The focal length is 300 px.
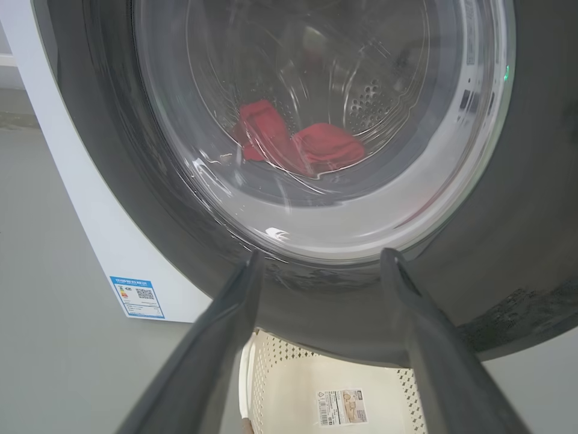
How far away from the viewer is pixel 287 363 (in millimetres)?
532

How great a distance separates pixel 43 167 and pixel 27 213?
0.770 ft

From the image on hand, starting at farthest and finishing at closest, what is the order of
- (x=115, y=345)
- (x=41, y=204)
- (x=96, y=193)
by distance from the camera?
(x=41, y=204), (x=115, y=345), (x=96, y=193)

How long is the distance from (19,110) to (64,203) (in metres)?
0.433

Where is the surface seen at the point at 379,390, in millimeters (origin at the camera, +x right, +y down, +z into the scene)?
(156, 301, 499)

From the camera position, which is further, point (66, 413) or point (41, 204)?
point (41, 204)

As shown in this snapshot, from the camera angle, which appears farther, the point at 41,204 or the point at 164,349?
the point at 41,204

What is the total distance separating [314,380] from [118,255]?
38.3cm

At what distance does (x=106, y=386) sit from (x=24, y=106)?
3.277ft

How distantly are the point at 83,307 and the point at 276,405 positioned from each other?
430 millimetres

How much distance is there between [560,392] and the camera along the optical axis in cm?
50.0

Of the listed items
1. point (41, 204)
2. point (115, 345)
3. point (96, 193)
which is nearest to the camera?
point (96, 193)

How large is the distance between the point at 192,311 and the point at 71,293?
0.934 ft

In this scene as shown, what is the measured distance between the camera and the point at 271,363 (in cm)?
51.4

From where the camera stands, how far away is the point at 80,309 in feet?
2.028

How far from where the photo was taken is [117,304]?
631mm

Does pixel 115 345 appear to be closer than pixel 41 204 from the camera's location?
Yes

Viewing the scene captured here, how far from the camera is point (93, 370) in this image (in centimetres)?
52.7

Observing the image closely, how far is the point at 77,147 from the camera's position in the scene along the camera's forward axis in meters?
0.370

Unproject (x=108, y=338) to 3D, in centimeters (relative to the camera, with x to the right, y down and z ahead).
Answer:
(-33.1, 22.4, 57.5)

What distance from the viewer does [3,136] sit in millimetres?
1109

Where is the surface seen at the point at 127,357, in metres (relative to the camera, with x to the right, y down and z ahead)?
(-0.283, 0.248, 0.547)

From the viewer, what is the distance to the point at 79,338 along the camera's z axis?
572 mm
